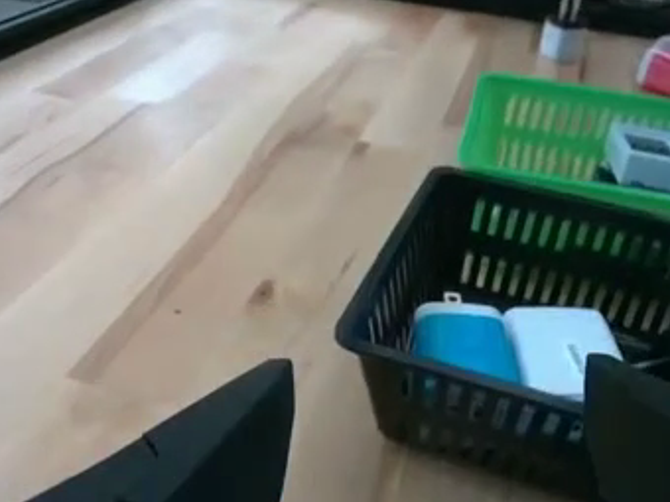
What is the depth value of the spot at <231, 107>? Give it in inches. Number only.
16.8

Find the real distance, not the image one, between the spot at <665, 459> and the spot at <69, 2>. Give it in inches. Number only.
22.4

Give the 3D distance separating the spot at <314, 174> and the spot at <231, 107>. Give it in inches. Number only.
4.0

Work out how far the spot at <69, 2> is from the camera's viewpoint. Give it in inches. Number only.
21.0

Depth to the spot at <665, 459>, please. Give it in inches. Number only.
3.0

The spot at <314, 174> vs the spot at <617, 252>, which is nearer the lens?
spot at <617, 252>

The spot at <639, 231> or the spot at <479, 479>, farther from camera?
spot at <639, 231>

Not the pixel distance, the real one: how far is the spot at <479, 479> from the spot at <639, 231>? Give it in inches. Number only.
4.4

